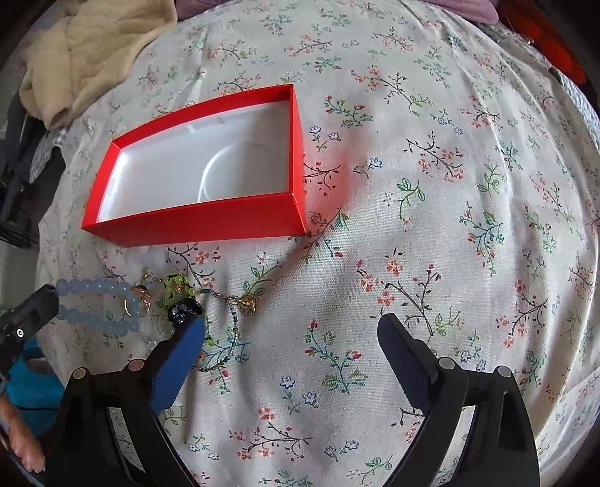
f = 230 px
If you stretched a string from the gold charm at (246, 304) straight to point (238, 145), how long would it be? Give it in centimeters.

11.3 cm

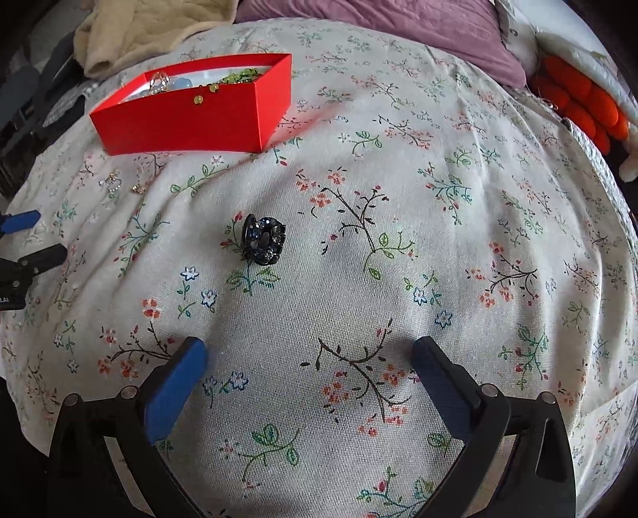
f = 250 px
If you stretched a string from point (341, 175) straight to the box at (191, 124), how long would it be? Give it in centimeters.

12.0 cm

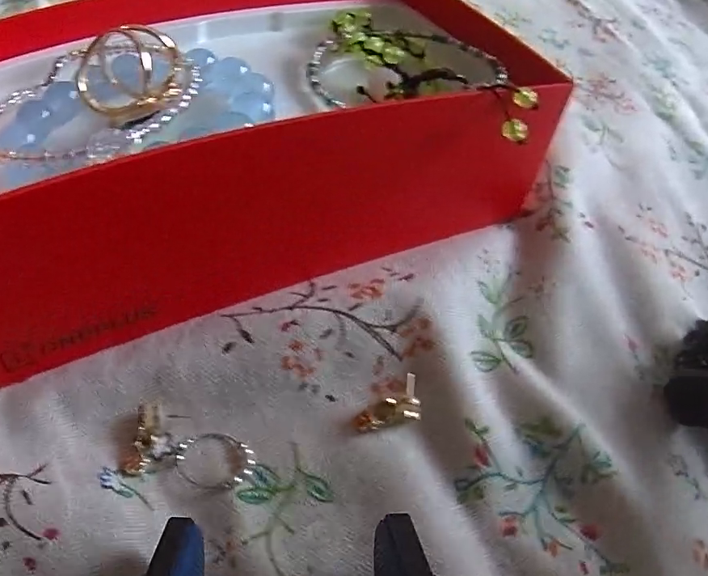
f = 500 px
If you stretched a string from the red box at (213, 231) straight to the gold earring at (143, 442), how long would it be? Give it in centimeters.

5.4 cm

